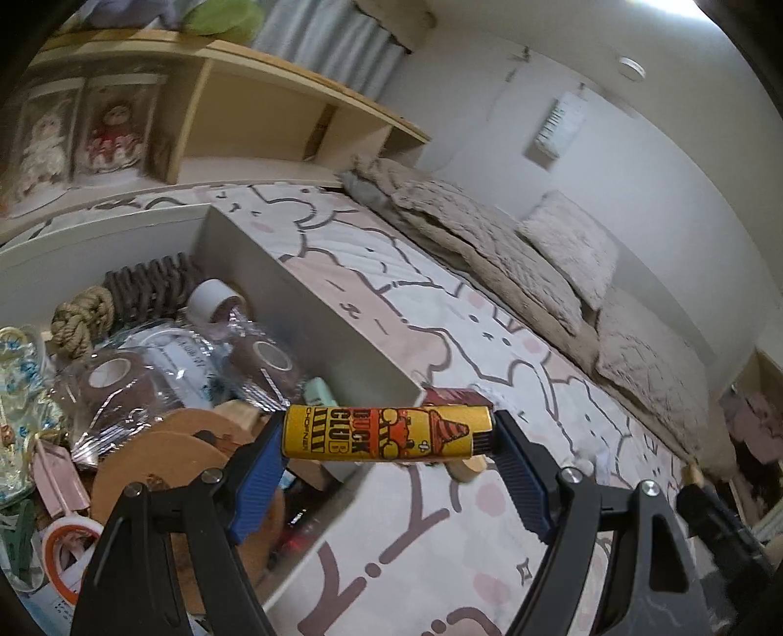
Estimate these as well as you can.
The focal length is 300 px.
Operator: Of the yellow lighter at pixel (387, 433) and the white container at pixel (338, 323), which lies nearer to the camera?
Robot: Closer: the yellow lighter
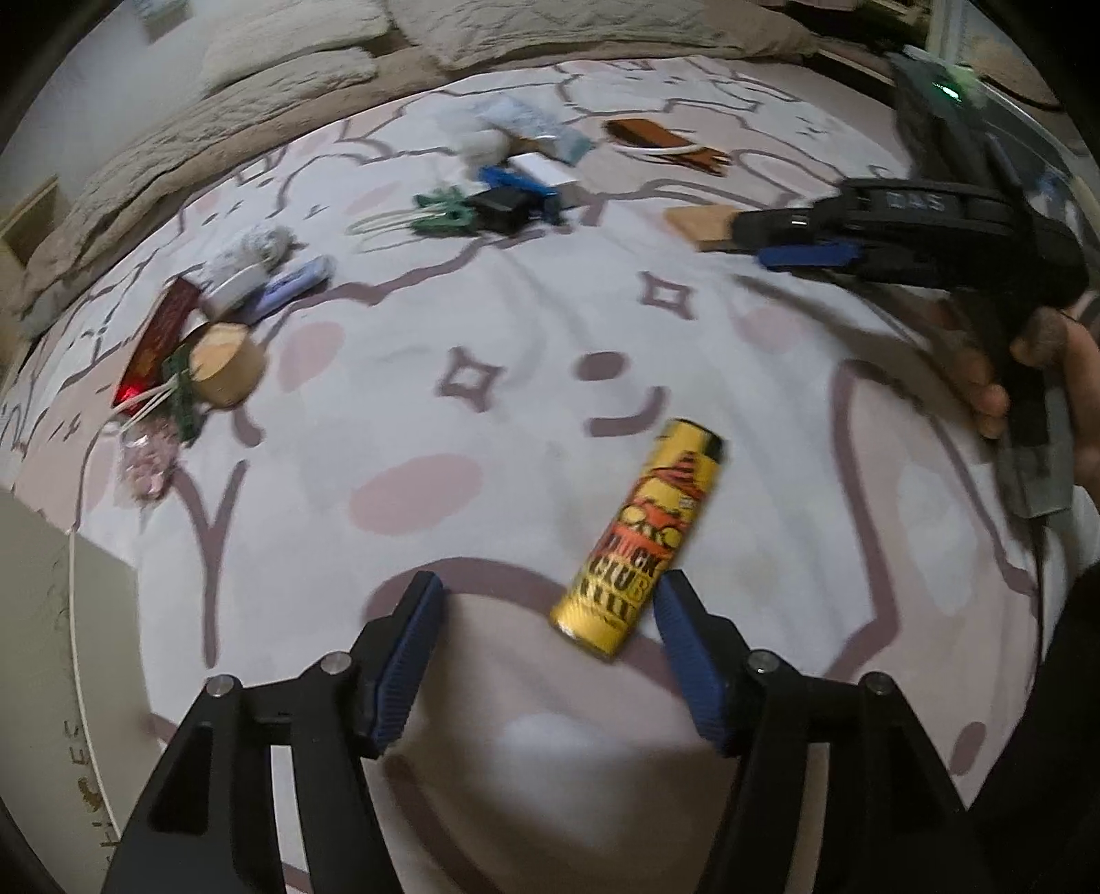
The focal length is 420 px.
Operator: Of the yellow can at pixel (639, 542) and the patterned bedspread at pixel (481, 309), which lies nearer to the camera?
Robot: Closer: the yellow can
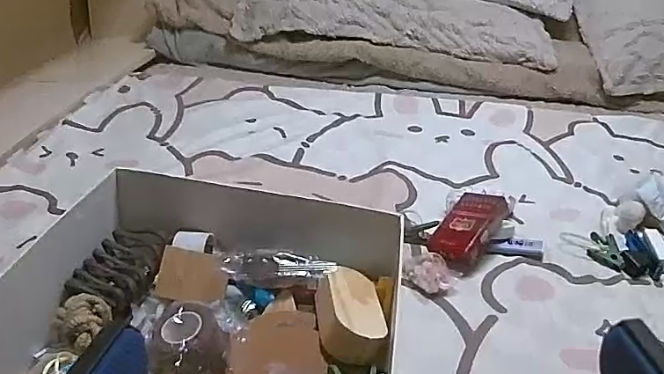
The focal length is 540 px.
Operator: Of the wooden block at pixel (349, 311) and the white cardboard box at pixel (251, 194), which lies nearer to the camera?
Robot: Closer: the wooden block
